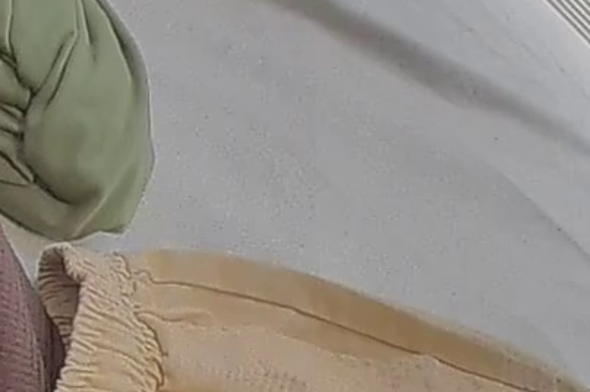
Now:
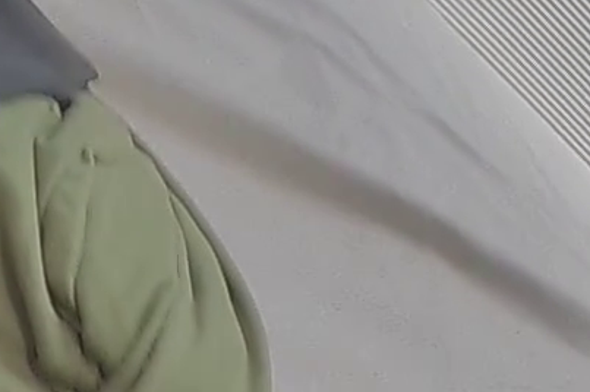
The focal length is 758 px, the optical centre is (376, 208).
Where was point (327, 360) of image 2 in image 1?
[207, 97]
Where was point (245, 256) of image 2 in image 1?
[139, 24]
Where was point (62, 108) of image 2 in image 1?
out of view
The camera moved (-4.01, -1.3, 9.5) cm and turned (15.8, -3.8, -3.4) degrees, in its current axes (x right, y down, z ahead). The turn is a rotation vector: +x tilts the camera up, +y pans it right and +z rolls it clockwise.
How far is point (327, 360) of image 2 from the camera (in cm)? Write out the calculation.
Same point in image 1: (207, 97)
Lens distortion: small
With the camera's turn undone = (207, 97) rotated by (-15.8, 3.8, 3.4) degrees = (260, 299)
Disparity in x = 260 - 327 = -67 px
Pixels from centre = 260 - 376 = -116 px
Depth = (focal length · move right - pixels from centre · move ahead) / disparity = (758 · (-4.01) - (-116) · 9.5) / (-67) = (-3039.58 - (-1102)) / (-67) = -1937.58 / (-67) = 28.9 cm
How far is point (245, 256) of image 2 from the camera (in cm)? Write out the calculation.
Same point in image 1: (139, 24)
Lens distortion: too large to triangulate
Estimated depth ≈ 28.7 cm
